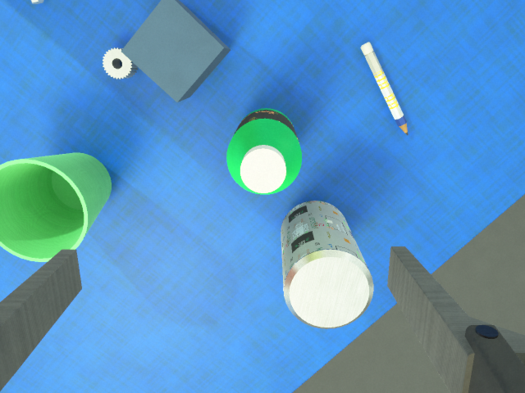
Question: which direction should the robot hand go, and how much, to face the block near (175,49) straight on
I need it in metres. Roughly is fine.
Answer: 0.05m to the left and 0.08m up.

Question: Test item: indicate whether the can near (323,267) is located left or right of the gripper.
Answer: Right, judging by the image.

Question: What forward advance puts the fingertips level with the can near (323,267) in metres? Roughly is fine.
Answer: Close to 0.14m.

Question: Compute the x-y correction (tool frame, no approach) needed to point the gripper at the pencil near (384,86). I need it in metres. Roughly is fine.
Answer: Move the gripper 0.12m to the right and 0.05m up.

Question: Left or right of the gripper: the bottle near (264,152)?
Answer: Right!

Question: tcp to the block near (175,49) along the approach axis, how far
I need it in metres. Roughly is fine.
Answer: Still 0.21m.

